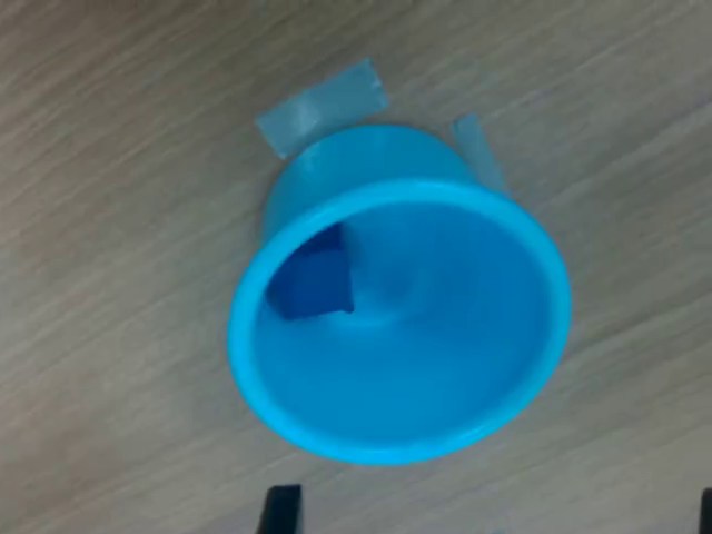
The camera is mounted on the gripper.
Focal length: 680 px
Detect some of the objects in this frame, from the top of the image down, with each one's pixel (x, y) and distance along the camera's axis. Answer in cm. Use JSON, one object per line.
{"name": "clear tape piece", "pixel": [355, 94], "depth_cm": 23.5}
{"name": "clear tape piece", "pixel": [471, 138], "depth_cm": 24.7}
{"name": "dark blue cube", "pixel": [315, 279], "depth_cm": 23.4}
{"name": "blue plastic cup", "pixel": [460, 318], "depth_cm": 25.3}

